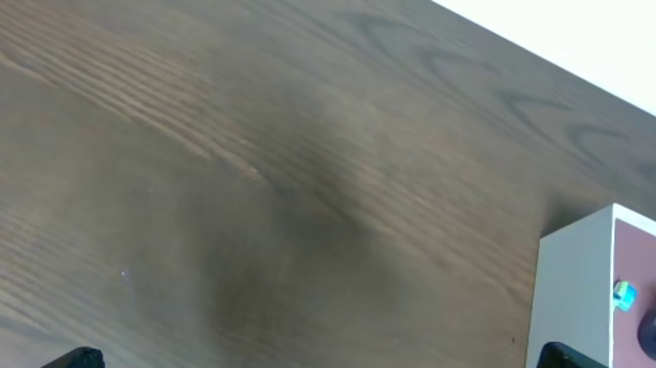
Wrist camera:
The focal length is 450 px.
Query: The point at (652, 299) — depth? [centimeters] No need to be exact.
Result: 47 cm
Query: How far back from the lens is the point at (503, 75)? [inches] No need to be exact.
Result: 22 in
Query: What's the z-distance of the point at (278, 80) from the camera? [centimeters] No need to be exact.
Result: 46 cm
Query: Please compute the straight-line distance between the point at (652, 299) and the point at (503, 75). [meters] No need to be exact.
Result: 0.30 m
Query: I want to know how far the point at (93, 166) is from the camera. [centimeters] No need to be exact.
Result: 37 cm
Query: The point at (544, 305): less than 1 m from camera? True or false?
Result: true
